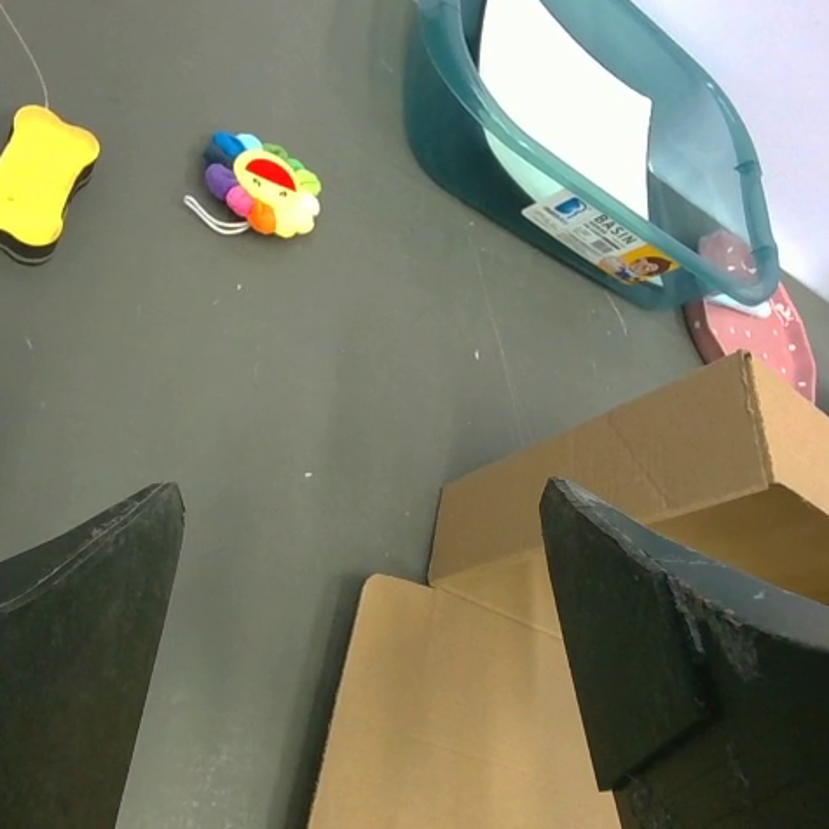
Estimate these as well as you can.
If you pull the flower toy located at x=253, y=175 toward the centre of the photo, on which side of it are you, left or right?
right

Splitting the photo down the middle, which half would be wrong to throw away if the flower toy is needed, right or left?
left

